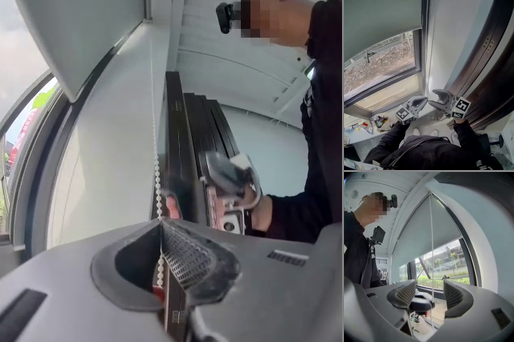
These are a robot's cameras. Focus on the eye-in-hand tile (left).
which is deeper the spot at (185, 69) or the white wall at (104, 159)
spot at (185, 69)
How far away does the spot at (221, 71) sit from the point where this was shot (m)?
1.297
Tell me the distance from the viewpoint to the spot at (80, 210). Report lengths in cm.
21.2
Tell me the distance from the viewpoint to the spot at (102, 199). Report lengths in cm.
22.7
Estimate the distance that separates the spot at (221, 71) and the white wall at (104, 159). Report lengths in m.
1.881
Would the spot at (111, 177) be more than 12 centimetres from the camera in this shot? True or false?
True
